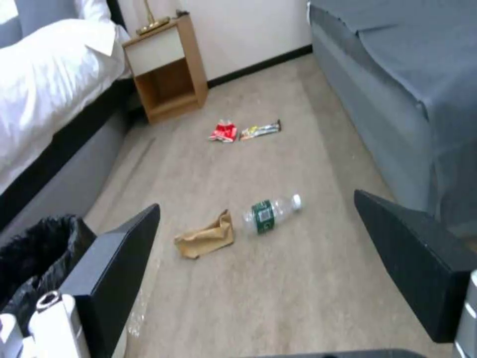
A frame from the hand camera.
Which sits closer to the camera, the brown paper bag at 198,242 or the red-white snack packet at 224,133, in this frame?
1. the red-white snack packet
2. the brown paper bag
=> 2
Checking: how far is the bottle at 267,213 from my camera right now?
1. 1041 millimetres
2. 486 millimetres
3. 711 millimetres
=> 3
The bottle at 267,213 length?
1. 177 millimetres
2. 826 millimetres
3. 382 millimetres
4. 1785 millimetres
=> 1
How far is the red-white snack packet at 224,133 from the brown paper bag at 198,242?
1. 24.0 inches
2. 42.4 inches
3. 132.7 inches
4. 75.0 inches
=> 1
